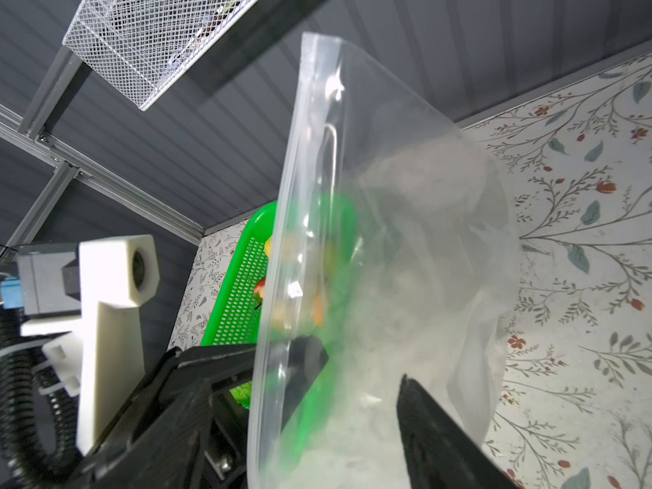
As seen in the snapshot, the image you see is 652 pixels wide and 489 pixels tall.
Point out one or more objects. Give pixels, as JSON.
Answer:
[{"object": "bag", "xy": [373, 254]}]

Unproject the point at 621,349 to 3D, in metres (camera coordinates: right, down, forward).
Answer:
(0.281, 0.093, 0.288)

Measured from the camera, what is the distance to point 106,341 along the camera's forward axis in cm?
11.8

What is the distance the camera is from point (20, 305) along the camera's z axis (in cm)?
11.7

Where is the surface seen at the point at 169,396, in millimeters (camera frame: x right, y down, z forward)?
(-72, 65, 122)

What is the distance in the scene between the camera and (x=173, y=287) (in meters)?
0.80

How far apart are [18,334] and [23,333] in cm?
1.6

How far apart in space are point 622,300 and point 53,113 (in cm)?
97.4

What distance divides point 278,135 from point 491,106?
0.40 metres

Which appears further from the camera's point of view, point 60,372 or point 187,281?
point 187,281

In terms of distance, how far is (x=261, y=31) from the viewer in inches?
16.02

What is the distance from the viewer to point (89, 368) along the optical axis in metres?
0.11

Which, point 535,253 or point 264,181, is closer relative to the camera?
point 535,253

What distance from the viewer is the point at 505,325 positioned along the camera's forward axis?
34.4 cm

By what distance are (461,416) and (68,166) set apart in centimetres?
89.6

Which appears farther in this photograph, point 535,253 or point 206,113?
point 206,113

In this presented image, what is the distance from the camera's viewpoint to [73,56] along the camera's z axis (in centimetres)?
42.6

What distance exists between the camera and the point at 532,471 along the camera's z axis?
285 millimetres
